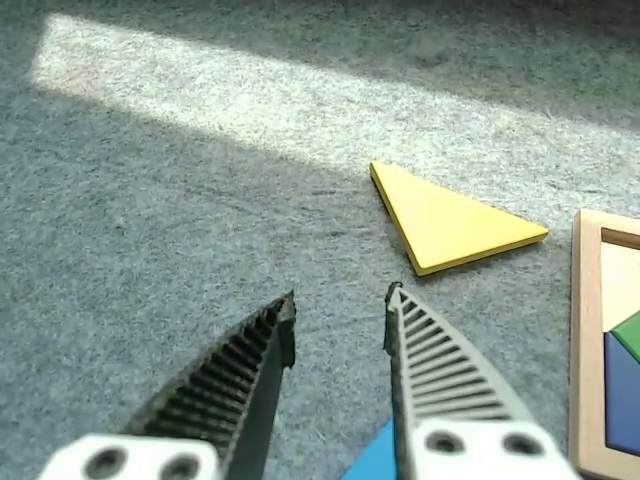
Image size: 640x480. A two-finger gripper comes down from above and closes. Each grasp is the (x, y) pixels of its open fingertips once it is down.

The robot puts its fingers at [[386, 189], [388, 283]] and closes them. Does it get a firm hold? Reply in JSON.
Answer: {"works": false, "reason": "finger_hits_object"}

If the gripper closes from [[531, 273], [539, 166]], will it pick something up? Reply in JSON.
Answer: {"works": false, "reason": "slips"}

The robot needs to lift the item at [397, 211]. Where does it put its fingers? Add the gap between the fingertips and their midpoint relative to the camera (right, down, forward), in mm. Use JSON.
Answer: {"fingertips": [[382, 242], [553, 227]], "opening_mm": 86, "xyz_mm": [74, -2, 226]}

